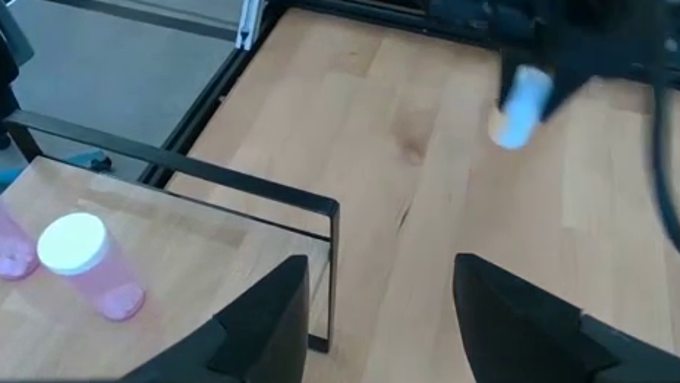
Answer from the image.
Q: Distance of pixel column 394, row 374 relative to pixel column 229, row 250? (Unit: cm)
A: 18.3 cm
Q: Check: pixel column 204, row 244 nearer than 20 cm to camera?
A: no
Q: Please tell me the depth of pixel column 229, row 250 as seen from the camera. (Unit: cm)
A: 26.4 cm
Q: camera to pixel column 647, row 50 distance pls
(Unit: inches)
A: 10.0 in
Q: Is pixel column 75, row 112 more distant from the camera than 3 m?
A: no
